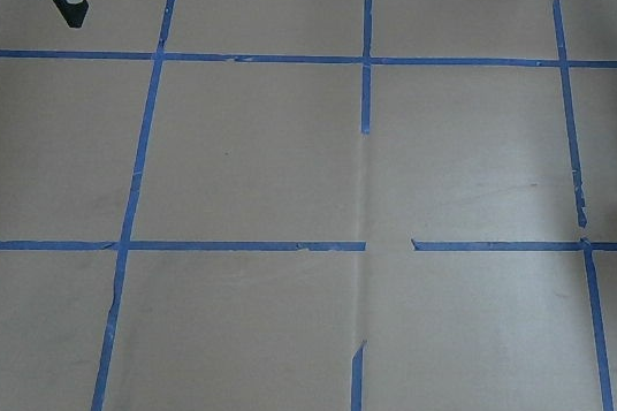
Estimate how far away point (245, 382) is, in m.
0.776
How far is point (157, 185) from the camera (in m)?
0.875
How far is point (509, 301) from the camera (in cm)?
83.1
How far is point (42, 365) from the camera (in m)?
0.775
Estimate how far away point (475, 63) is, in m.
0.981
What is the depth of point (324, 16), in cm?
99.9
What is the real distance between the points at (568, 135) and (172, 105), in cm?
46.1
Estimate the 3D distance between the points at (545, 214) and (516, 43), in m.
0.229
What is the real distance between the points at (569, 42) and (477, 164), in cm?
21.1
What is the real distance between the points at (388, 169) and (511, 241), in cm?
15.8
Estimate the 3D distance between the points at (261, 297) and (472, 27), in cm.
41.7
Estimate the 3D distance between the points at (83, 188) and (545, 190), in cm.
50.6
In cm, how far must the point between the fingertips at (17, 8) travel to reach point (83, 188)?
34.8
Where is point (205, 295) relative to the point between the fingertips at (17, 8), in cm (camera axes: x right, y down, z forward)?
6.2, 25.6, 25.4
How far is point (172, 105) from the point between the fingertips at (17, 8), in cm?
36.7
